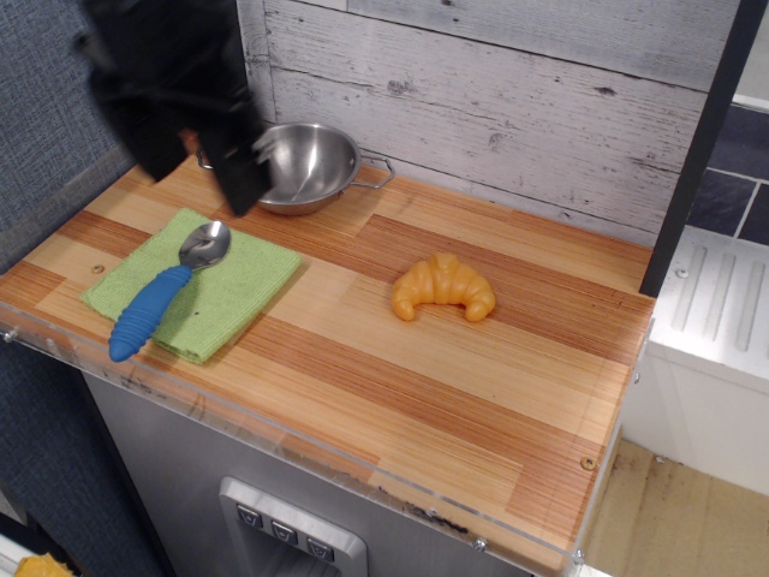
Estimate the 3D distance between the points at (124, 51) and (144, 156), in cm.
7.0
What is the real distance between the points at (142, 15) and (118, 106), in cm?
6.5
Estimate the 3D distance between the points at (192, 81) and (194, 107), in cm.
2.1
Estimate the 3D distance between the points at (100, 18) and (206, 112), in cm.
5.1
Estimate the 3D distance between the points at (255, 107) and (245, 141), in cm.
1.5
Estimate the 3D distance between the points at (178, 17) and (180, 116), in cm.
4.2
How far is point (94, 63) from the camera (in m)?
0.308
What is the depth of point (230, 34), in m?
0.299
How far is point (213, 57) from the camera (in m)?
0.291
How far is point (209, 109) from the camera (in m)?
0.300
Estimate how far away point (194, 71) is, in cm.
28.7
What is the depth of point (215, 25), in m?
0.293
